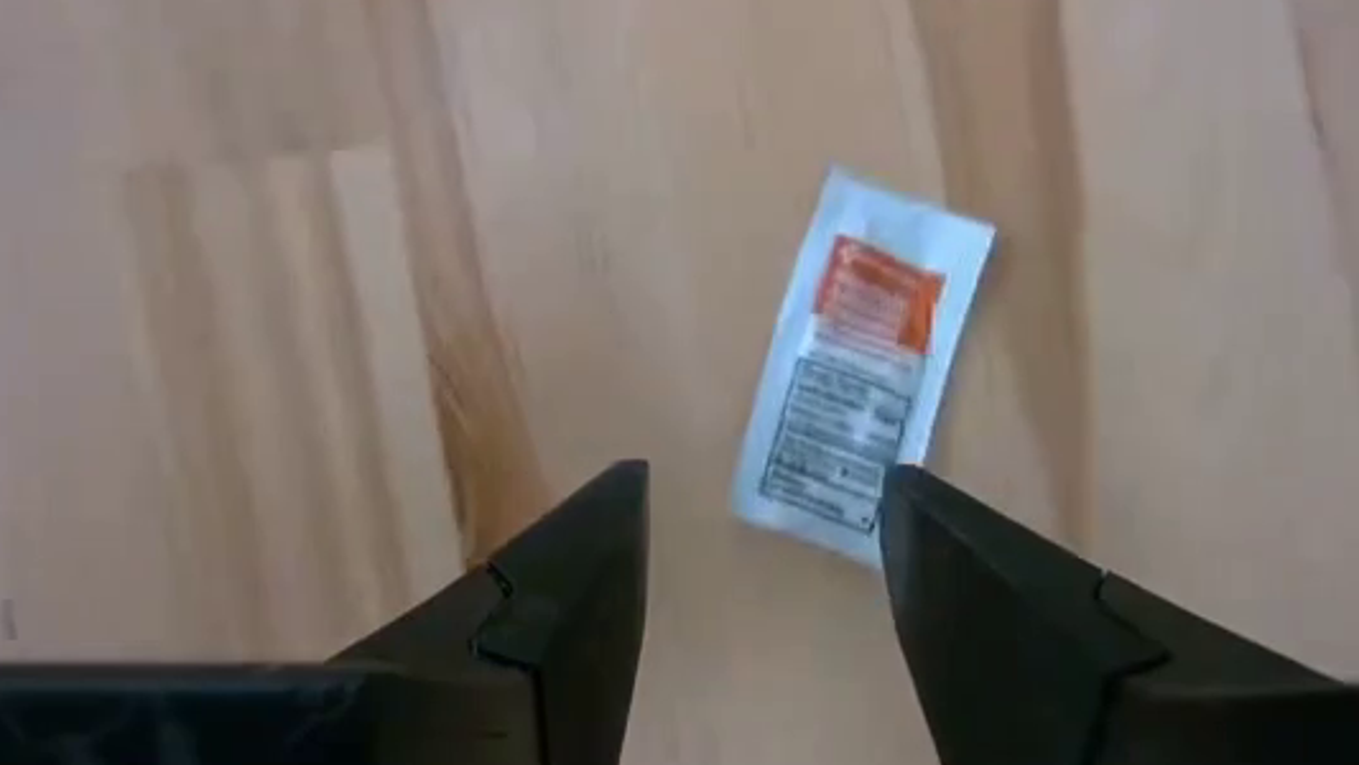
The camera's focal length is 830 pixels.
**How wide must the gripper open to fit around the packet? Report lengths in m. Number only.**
0.032

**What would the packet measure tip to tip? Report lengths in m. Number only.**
0.063

